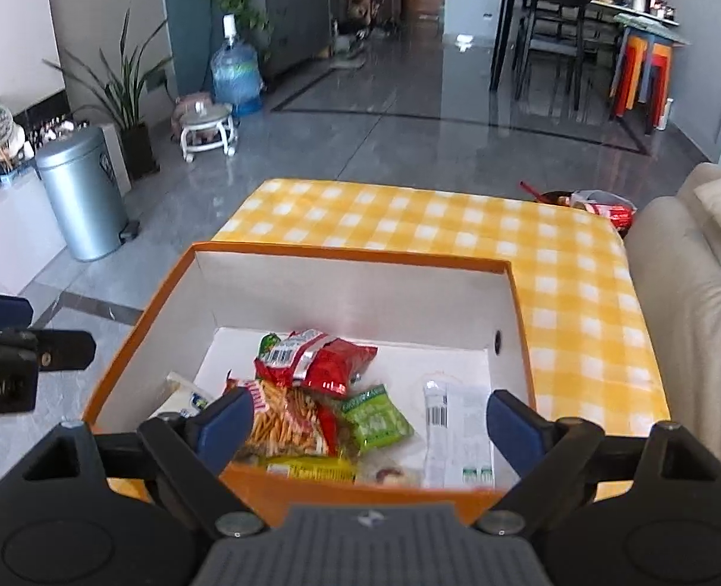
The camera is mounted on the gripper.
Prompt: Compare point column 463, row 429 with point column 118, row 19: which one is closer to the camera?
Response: point column 463, row 429

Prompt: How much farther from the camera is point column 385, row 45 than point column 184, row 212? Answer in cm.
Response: ~231.0 cm

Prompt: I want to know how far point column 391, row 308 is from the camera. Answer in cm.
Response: ~41.7 cm

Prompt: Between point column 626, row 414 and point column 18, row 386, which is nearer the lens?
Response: point column 18, row 386

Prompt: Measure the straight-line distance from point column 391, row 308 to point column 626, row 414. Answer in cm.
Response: ~25.6 cm

